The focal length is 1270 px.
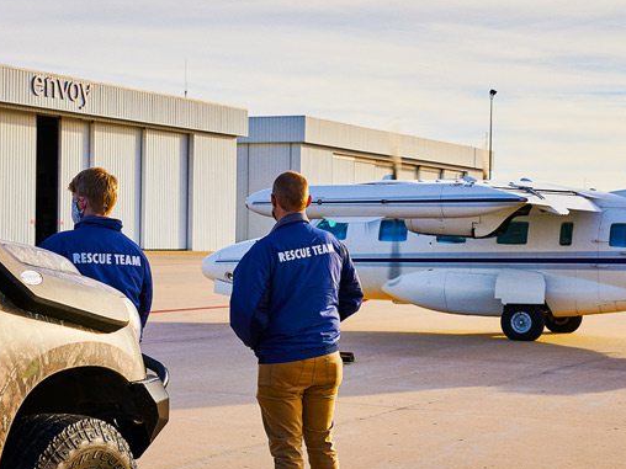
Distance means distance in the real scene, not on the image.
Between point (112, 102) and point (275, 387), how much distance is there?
44458 millimetres

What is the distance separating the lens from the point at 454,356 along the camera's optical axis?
16993 mm

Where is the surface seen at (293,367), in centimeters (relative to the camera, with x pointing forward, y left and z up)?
(665, 10, -69)

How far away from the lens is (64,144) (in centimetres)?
4815

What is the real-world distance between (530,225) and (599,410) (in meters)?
8.42

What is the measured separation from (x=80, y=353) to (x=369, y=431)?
5.74 meters

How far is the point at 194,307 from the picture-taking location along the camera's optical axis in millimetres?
25447

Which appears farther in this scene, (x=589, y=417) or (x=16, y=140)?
(x=16, y=140)

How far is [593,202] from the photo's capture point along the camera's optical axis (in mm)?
19960

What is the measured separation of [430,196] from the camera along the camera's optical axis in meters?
19.5

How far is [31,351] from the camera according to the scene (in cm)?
470

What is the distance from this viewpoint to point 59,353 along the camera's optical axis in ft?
16.0

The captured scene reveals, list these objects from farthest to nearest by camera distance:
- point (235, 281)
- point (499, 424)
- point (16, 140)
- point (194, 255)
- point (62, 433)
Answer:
1. point (194, 255)
2. point (16, 140)
3. point (499, 424)
4. point (235, 281)
5. point (62, 433)

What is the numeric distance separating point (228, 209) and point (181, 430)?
158 ft

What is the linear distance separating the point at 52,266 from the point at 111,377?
1.82 ft

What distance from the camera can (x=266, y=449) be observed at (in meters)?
9.44

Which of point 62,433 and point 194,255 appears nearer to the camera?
point 62,433

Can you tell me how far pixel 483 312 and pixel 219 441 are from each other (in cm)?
1082

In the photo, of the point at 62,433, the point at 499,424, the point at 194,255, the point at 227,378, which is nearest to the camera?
the point at 62,433

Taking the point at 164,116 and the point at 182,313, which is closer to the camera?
the point at 182,313

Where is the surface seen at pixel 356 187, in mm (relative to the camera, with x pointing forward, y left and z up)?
(20339, -697, 746)

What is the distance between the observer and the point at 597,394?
13.1 meters

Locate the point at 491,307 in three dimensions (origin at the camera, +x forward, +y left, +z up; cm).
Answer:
(1999, -279, -114)
